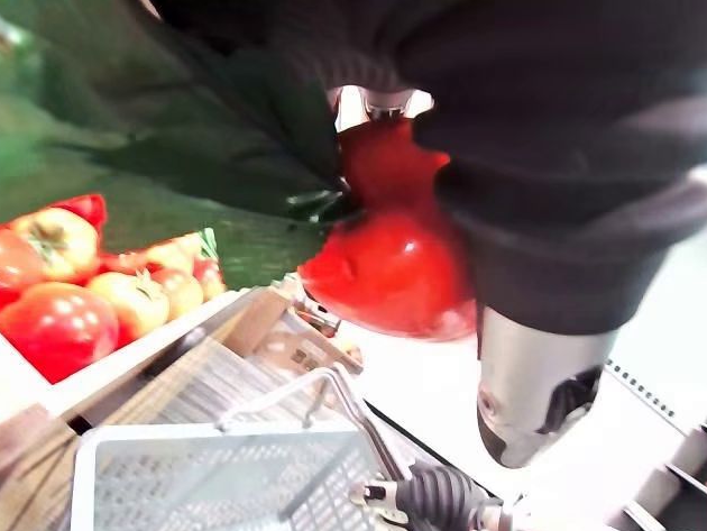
**Question:** What depth would a depth sensor at the camera report for the surface at (64, 118)? Use centimeters. Leave out the unit.
**Answer:** 6.2

**Question:** From this vantage point, how far off is the carrot @ (396, 266)? Use centimeters. Leave out the unit.
**Answer:** 8.8

**Question:** Find the distance between the surface at (315, 229) and the camera. Use centimeters. Leave out the unit.
**Answer:** 9.2

**Question:** what depth is the surface at (136, 295) at
Use centimeters. Leave out the unit.
**Answer:** 33.6

